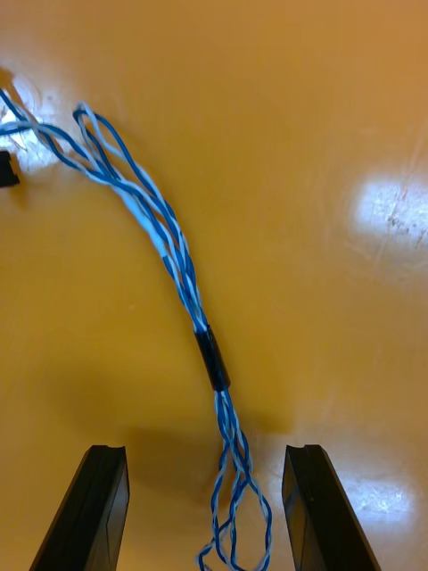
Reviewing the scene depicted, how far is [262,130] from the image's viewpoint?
0.092m

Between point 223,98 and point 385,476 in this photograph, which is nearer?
point 223,98

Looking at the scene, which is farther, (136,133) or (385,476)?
(385,476)

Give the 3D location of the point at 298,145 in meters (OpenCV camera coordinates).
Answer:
(0.024, -0.037, 0.093)

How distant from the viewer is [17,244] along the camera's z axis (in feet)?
0.318

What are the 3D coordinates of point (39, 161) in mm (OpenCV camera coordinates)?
(-44, -33, 92)

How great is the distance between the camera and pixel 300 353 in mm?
107

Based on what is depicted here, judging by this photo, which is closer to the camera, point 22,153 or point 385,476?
point 22,153

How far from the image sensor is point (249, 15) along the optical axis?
86 mm

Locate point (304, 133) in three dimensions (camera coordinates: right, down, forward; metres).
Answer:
(0.026, -0.040, 0.093)

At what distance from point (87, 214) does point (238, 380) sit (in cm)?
6.6

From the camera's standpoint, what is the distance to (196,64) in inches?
3.47

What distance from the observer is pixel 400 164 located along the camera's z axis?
95mm

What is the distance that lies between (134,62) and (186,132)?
0.021m

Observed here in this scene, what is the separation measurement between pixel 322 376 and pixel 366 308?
0.99 inches

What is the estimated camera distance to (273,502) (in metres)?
0.120

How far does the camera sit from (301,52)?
0.088 meters

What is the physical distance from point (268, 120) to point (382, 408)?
0.309 feet

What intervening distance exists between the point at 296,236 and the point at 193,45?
56 millimetres

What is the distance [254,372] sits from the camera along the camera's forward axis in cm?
10.9

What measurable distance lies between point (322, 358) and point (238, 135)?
0.227 ft
